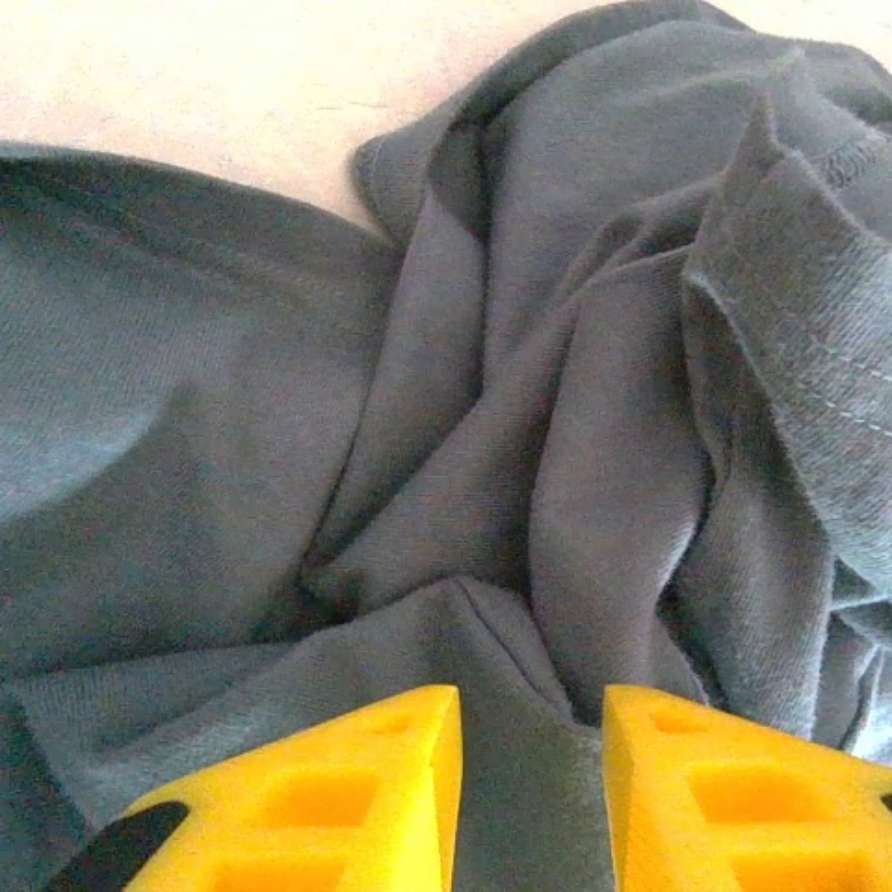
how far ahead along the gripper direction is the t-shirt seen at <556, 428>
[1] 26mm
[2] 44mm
2
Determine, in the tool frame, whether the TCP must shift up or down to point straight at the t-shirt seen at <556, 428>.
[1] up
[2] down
1
